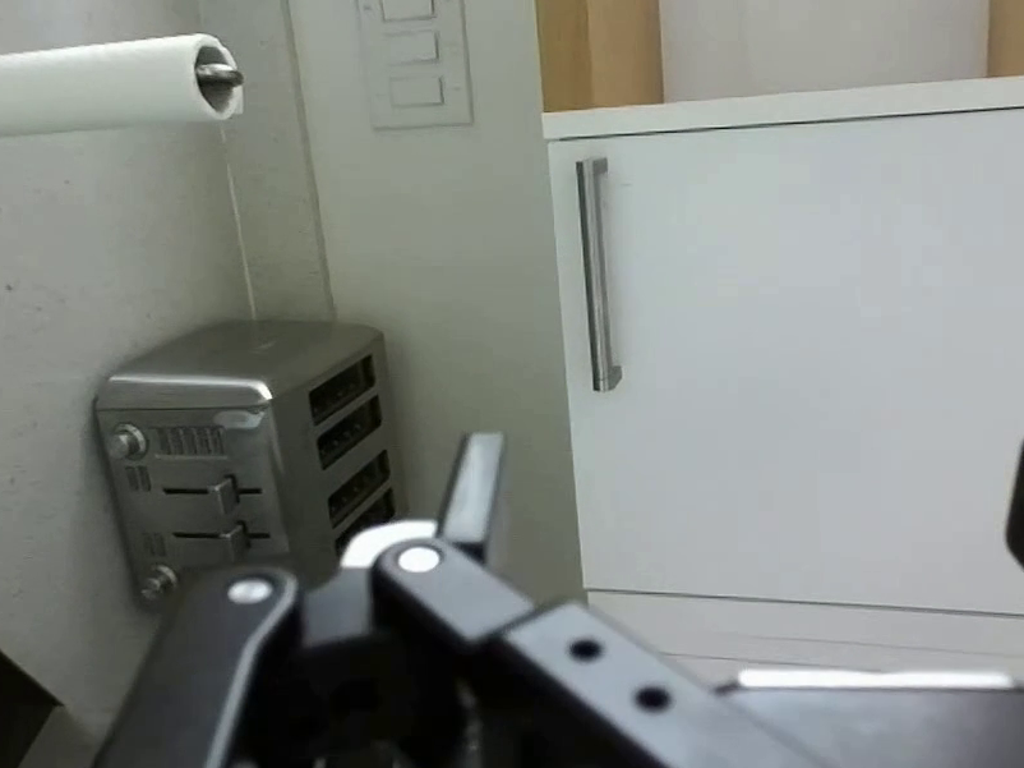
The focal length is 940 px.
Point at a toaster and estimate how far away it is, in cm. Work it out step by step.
Location: (217, 461)
Edge pixels: (110, 484), (393, 422)
Span in pixels = sqrt((393 - 110)^2 + (484 - 422)^2) = 290 px
Actual span: about 28.8 cm
Depth = focal length * actual span / span in pixels = 940 * 28.8 / 290 = 93.4 cm
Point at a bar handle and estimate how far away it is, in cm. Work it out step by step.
Location: (595, 274)
Edge pixels: (591, 157), (607, 390)
Span in pixels = sqrt((607 - 591)^2 + (390 - 157)^2) = 234 px
Actual span: about 17.1 cm
Depth = focal length * actual span / span in pixels = 940 * 17.1 / 234 = 68.7 cm
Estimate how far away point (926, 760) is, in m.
0.085
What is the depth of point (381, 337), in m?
1.034
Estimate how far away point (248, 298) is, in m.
1.103
